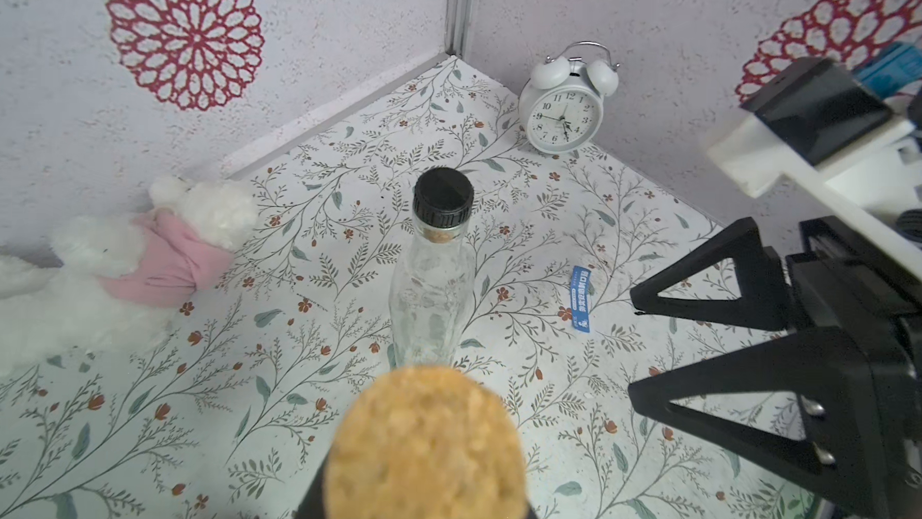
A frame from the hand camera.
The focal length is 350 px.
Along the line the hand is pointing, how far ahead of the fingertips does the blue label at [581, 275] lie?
303 millimetres
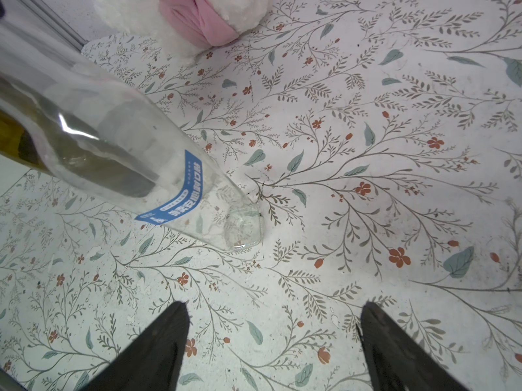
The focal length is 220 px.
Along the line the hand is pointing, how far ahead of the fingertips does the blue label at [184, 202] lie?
80 millimetres
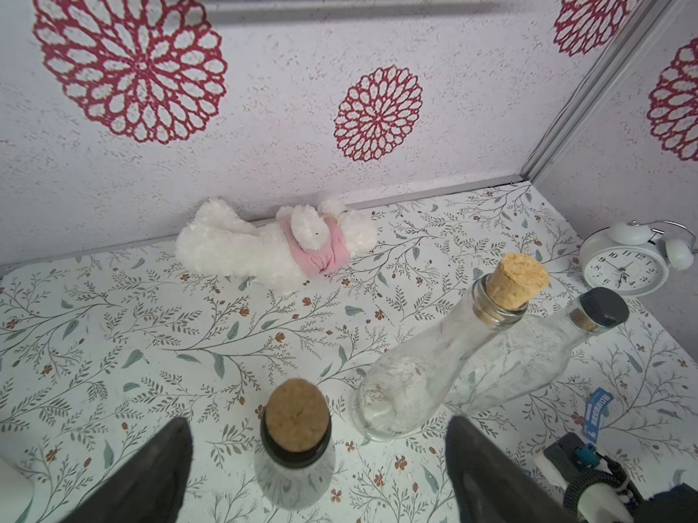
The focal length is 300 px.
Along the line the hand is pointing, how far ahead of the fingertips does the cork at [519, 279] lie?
68 millimetres
